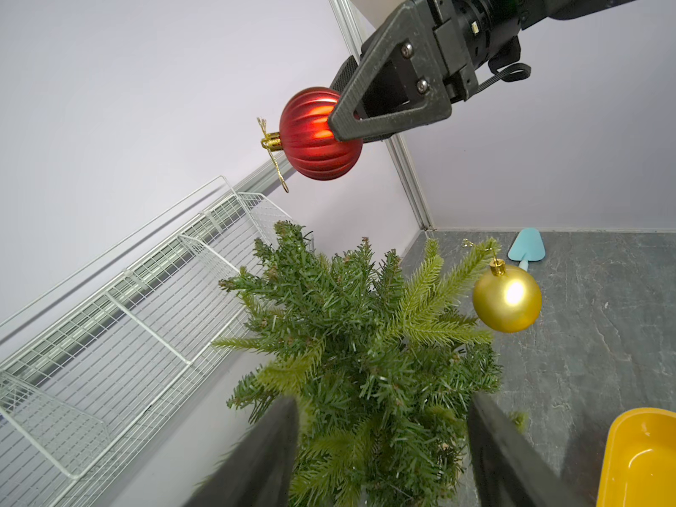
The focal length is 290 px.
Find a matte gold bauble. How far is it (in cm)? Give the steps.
Position in the image: (506, 296)
Endpoints: (489, 326), (526, 271)
Size in pixels = sqrt((526 - 489)^2 + (326 - 271)^2) = 66 px
True size ≈ 5.5 cm
Distance from the camera = focal length * true size / size in pixels = 290 * 5.5 / 66 = 24.2 cm
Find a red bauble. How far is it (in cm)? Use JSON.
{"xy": [323, 157], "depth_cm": 17.9}
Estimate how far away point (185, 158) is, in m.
0.442
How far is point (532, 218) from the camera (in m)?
0.688
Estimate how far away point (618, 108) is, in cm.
49.0
